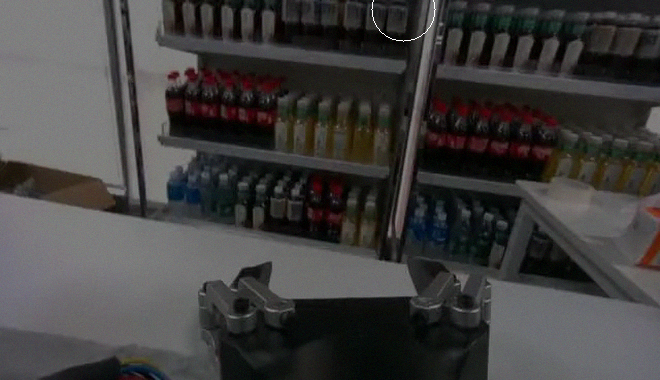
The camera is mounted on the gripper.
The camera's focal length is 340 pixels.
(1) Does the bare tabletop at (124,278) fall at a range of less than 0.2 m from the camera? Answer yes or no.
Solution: No.
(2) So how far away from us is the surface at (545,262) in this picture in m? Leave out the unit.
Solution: 1.25
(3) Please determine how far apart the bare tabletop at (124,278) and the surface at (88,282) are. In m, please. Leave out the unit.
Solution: 0.04
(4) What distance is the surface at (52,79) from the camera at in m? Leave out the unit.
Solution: 1.98
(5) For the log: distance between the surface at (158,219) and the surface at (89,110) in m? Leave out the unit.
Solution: 1.18
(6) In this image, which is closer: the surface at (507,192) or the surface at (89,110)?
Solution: surface at (507,192)
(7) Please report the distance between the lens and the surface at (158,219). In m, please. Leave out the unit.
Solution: 1.35
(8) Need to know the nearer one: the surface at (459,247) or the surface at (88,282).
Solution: surface at (88,282)
